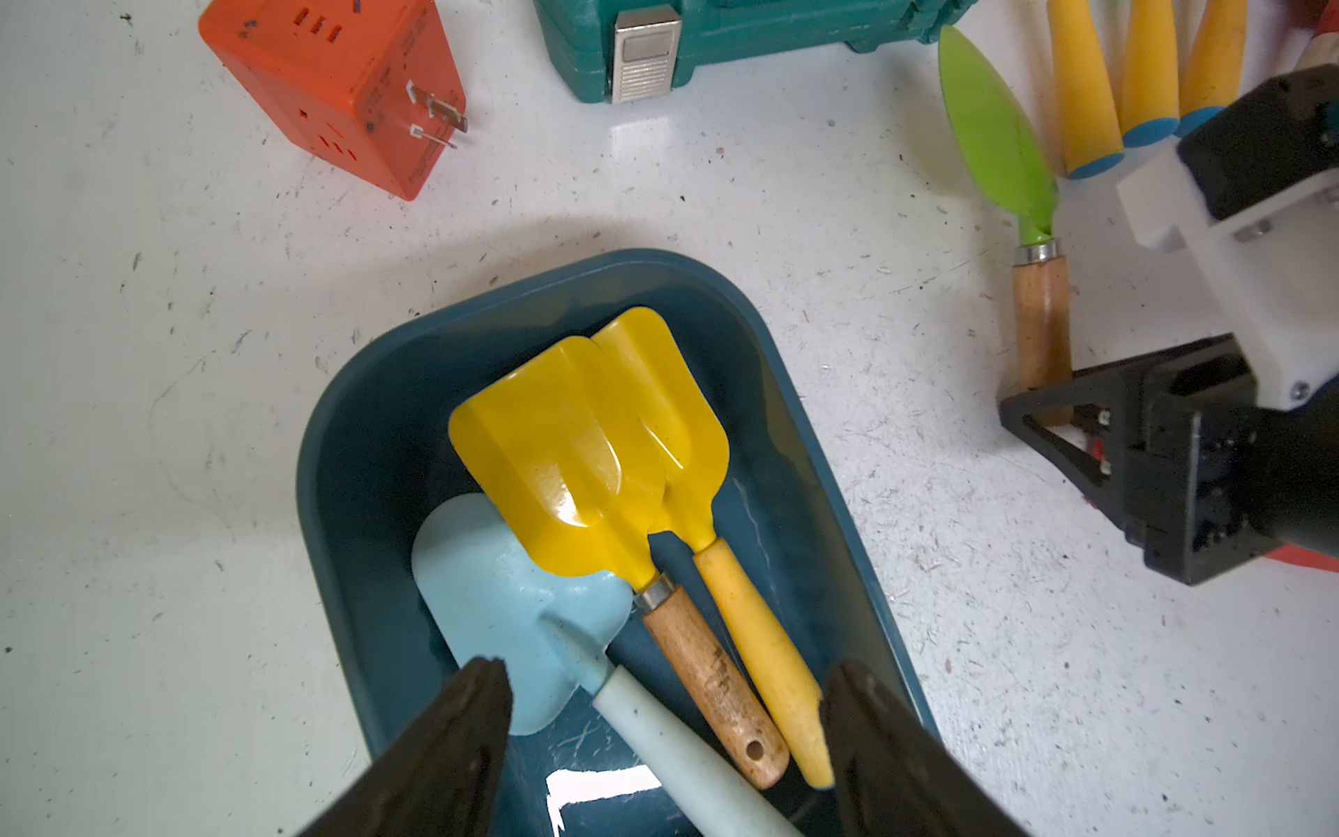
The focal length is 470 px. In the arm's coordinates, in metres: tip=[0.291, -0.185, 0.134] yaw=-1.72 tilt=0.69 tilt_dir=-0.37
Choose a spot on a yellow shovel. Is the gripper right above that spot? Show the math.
Yellow shovel: pixel (551, 440)
Going straight down, the gripper lands at: (622, 595)
Error right in the image ≈ -0.032 m
Error up in the image ≈ 0.060 m
Image right, in the arm's axes = (cos(yaw), sin(yaw)) = (cos(-1.72), sin(-1.72)) = (-0.149, -0.989)
Image up, in the arm's axes = (-sin(yaw), cos(yaw)) = (0.989, -0.149)
Move = error right * image right + error up * image up = -0.032 * (-0.149, -0.989) + 0.060 * (0.989, -0.149) = (0.064, 0.023) m
Target = tip + move = (0.291, -0.185) + (0.064, 0.023) = (0.355, -0.162) m
Length of the move = sqrt(0.064^2 + 0.023^2) = 0.068 m
Lined up (within 0.02 m)? 0.068 >= 0.02, so no
